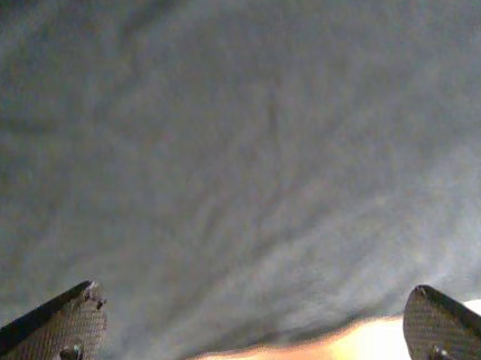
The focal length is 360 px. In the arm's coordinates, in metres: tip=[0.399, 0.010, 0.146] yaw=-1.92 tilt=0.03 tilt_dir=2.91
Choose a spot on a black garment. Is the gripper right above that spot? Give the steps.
Black garment: pixel (220, 141)
Going straight down, the gripper lands at: (254, 117)
Offset right in the picture ≈ -0.023 m
Offset up in the picture ≈ -0.017 m
Picture right, in the arm's axes = (cos(yaw), sin(yaw)) = (cos(-1.92), sin(-1.92)) = (-0.342, -0.940)
Picture up, in the arm's axes = (-sin(yaw), cos(yaw)) = (0.940, -0.342)
Move = offset right × picture right + offset up × picture up = -0.023 × (-0.342, -0.940) + (-0.017) × (0.940, -0.342) = (-0.008, 0.027) m
Goal = tip + move = (0.399, 0.010) + (-0.008, 0.027) = (0.391, 0.037) m
Distance to move = √((-0.008)² + 0.027²) = 0.028 m
Lined up (within 0.02 m)? 0.028 ≥ 0.02, so no
